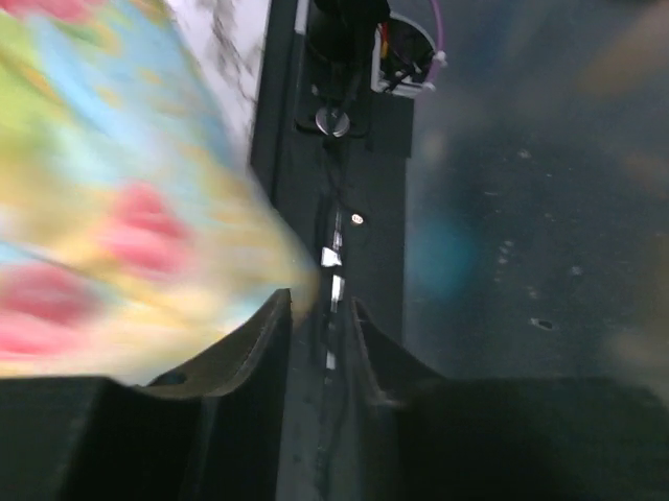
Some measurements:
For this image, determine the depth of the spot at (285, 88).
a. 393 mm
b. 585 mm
a
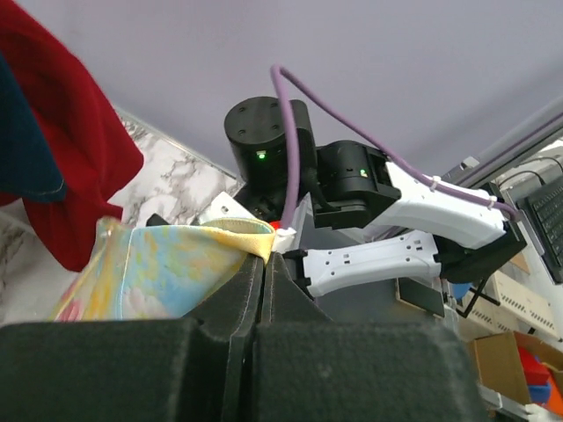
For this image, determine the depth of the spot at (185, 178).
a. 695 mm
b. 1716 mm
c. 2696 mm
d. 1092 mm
a
